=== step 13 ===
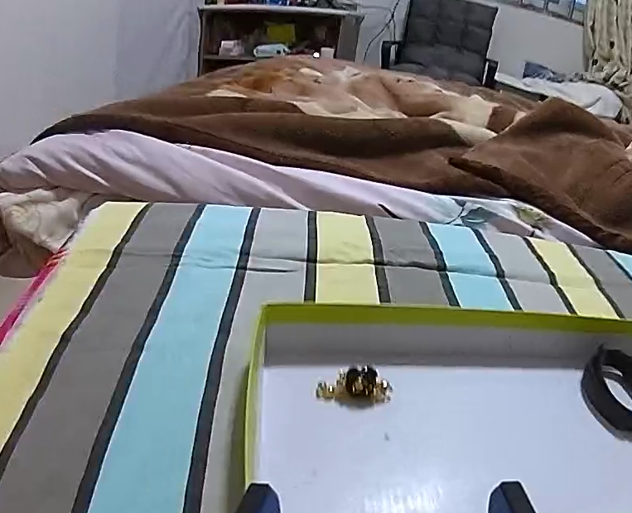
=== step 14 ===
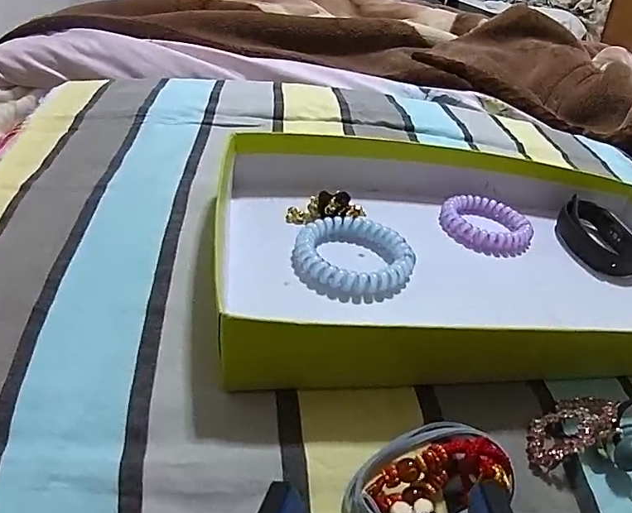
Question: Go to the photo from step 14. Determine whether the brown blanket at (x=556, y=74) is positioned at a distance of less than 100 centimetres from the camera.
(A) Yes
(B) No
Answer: A

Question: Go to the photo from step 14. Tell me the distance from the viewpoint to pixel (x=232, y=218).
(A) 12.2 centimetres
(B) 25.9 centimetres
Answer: B

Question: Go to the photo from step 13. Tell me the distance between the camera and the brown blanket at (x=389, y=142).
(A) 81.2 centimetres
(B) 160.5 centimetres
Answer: A

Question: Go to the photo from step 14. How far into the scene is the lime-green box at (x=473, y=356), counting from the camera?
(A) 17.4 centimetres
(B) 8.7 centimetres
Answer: A

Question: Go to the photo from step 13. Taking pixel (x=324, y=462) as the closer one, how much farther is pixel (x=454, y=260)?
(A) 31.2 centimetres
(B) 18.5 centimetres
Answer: B

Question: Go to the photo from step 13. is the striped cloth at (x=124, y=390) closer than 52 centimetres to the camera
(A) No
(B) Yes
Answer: B

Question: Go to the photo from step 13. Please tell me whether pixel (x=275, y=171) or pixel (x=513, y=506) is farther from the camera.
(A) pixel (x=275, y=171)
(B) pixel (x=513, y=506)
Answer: A

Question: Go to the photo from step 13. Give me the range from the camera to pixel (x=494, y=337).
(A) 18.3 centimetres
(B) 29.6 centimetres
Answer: B

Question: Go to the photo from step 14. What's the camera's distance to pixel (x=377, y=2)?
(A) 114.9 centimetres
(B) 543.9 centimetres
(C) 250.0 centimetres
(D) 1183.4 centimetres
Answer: A

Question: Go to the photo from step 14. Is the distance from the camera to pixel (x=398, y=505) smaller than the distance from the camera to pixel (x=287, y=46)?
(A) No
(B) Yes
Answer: B

